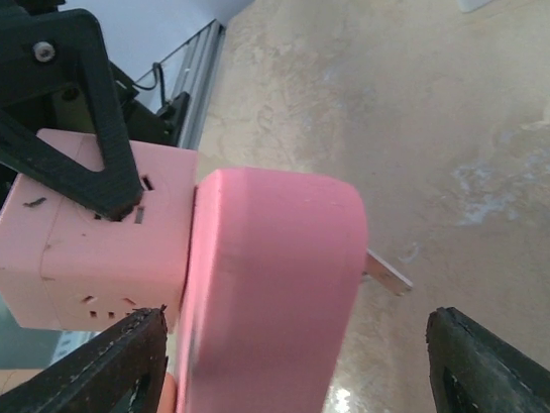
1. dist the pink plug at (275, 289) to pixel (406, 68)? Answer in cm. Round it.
29 centimetres.
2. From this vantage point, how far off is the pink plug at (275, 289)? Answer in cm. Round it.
7 centimetres.
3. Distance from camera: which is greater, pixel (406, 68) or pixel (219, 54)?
Pixel (219, 54).
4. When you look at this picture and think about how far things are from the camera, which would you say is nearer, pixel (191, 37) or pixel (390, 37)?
Pixel (390, 37).
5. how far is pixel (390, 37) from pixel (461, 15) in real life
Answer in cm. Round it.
6 centimetres.
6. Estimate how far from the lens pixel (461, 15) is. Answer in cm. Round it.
30 centimetres.
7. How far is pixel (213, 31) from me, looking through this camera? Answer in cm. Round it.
70 centimetres.
